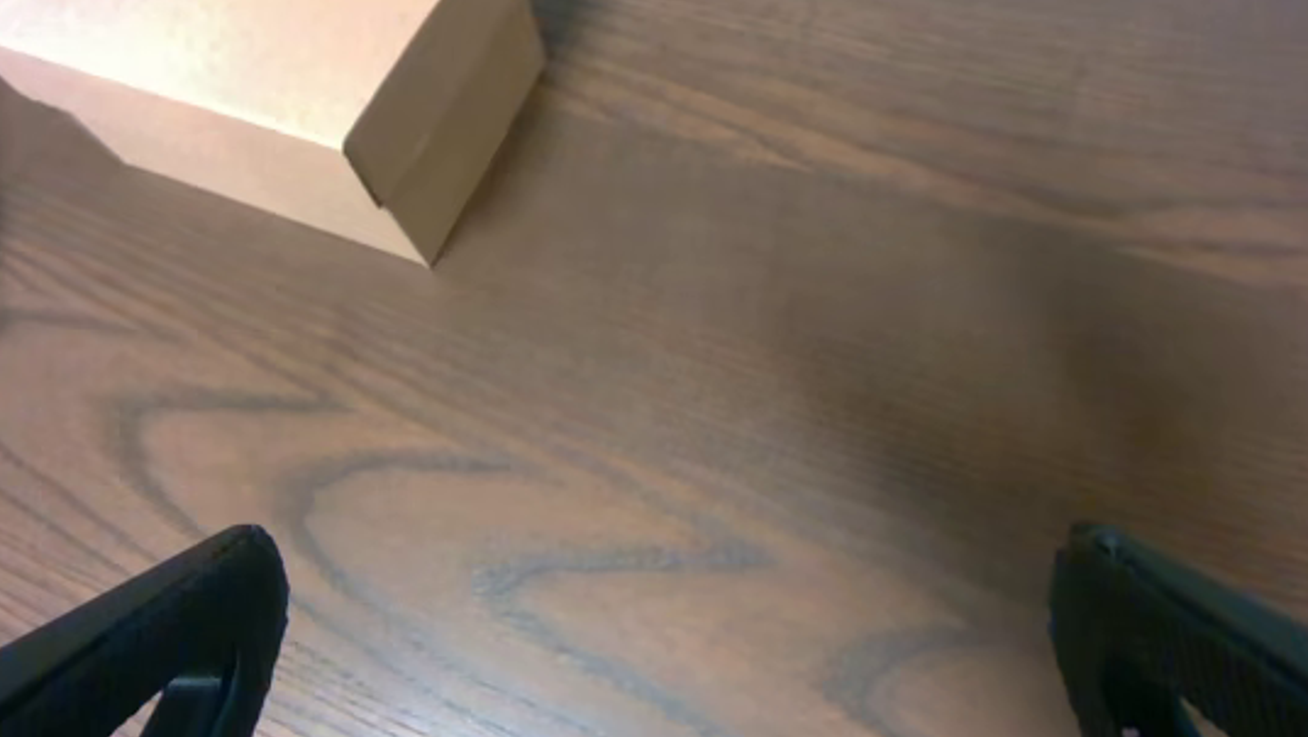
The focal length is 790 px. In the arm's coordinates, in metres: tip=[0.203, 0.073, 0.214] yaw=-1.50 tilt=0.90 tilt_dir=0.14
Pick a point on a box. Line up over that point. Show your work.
Box: at (262, 10)
Spot straight below the gripper: (711, 663)
Offset right in the picture ≈ -0.170 m
Offset up in the picture ≈ 0.228 m
Picture right, in the arm's axes = (cos(yaw), sin(yaw)) = (cos(-1.50), sin(-1.50)) = (0.071, -0.997)
Picture up, in the arm's axes = (-sin(yaw), cos(yaw)) = (0.997, 0.071)
Move = offset right × picture right + offset up × picture up = -0.170 × (0.071, -0.997) + 0.228 × (0.997, 0.071) = (0.215, 0.186) m
Target = tip + move = (0.203, 0.073) + (0.215, 0.186) = (0.418, 0.259) m
Distance to move = √(0.215² + 0.186²) = 0.284 m
Already lined up (within 0.02 m)? 0.284 ≥ 0.02, so no
